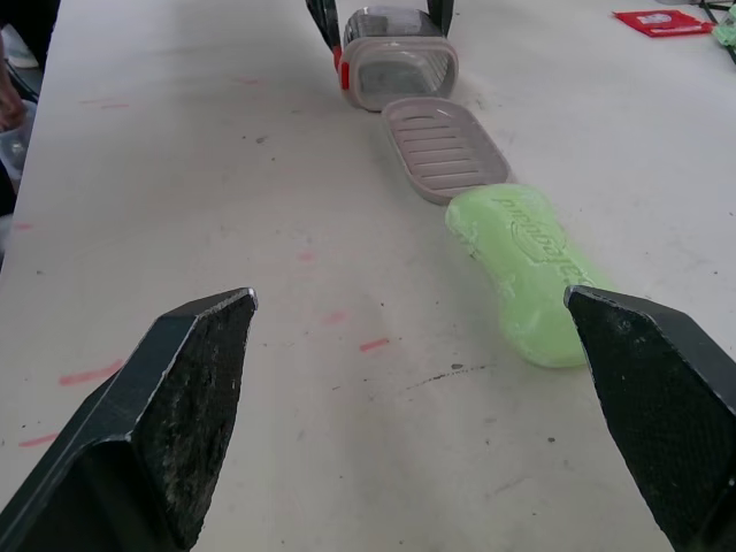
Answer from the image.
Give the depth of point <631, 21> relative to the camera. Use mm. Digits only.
409
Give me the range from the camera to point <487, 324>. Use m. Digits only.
0.177
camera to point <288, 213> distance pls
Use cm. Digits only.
21.7
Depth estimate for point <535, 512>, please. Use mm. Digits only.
131
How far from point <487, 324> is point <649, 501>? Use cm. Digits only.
10.6
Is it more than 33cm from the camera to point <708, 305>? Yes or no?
No.
